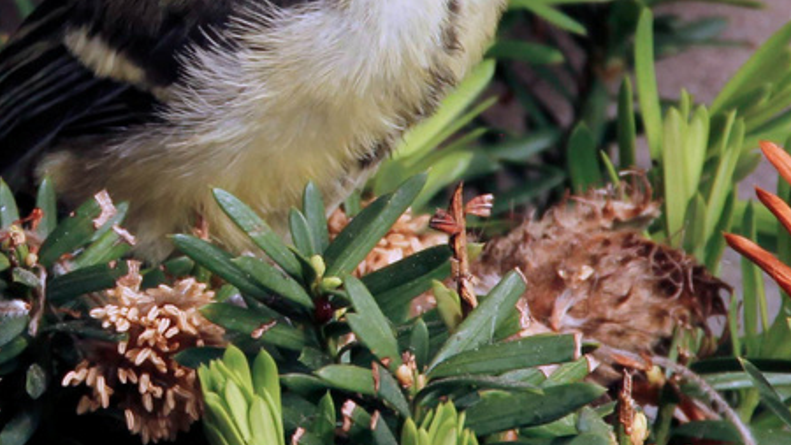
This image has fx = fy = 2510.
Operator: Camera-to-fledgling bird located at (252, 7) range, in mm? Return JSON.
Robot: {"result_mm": 325}
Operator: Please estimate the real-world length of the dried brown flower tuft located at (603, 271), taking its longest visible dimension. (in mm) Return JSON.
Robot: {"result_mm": 25}
